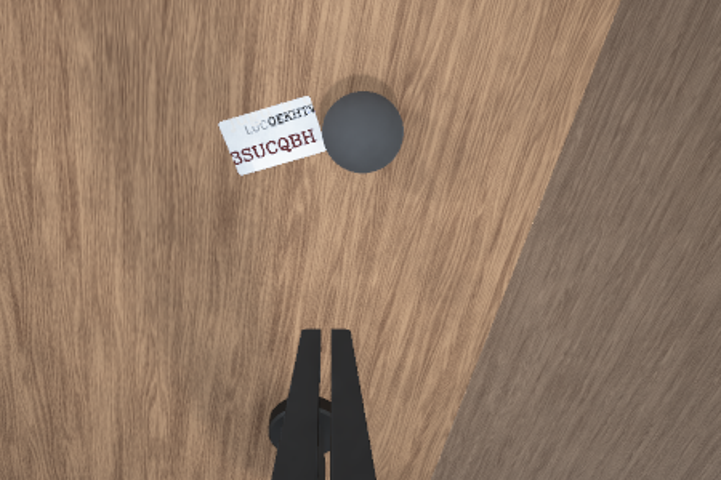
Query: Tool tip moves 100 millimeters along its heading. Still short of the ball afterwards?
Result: Yes.
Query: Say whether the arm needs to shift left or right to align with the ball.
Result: Right.
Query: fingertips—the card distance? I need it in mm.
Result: 336 millimeters.
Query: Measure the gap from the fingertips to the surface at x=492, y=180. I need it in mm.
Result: 382 millimeters.
